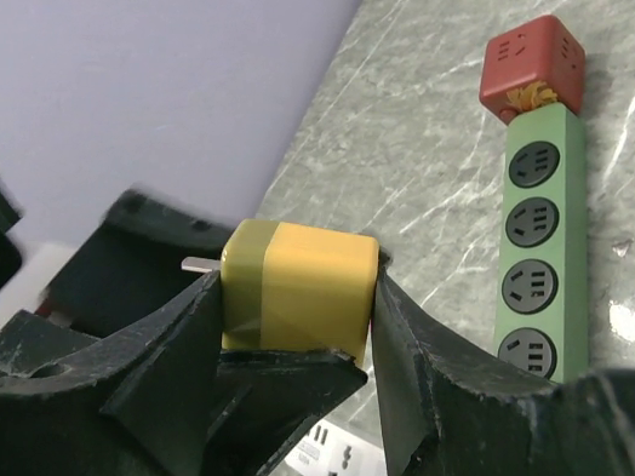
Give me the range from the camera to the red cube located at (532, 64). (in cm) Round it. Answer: Its depth is about 33 centimeters.
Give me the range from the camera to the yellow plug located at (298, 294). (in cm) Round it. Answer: Its depth is about 13 centimeters.
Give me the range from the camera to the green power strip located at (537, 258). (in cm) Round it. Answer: Its depth is about 30 centimeters.
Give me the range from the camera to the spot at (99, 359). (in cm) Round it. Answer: Its depth is about 8 centimeters.
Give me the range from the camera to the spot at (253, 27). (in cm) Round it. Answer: Its depth is about 69 centimeters.
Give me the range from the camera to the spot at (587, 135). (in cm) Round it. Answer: Its depth is about 34 centimeters.
